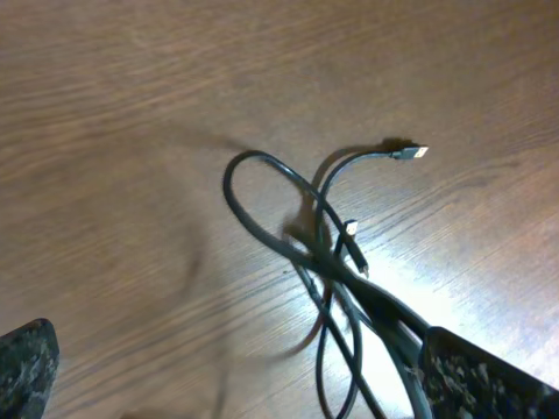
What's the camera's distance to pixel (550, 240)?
About 18.2 in.

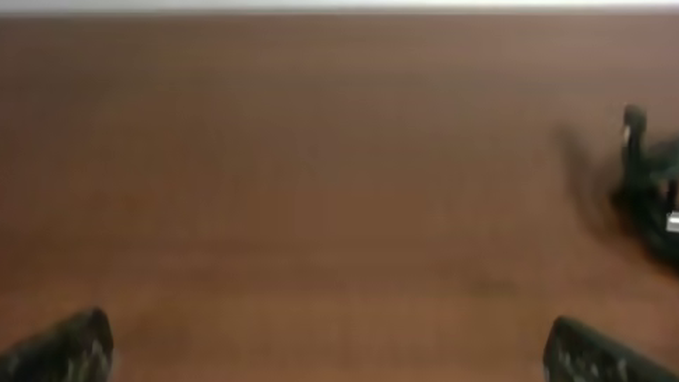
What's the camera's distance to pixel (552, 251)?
About 12.4 in.

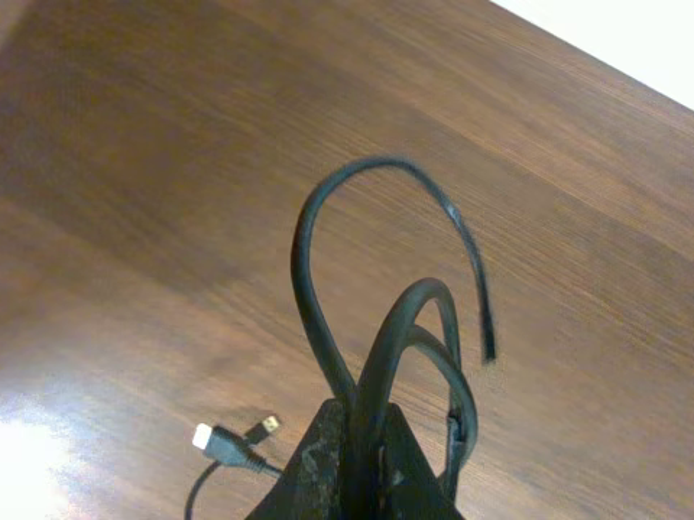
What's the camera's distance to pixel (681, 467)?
About 17.2 in.

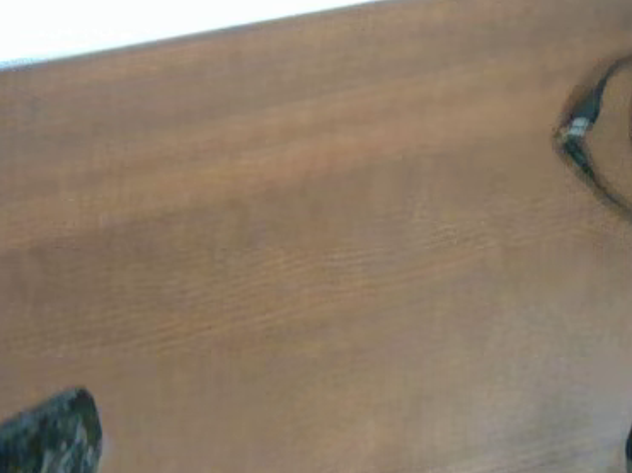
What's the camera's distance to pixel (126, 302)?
About 16.2 in.

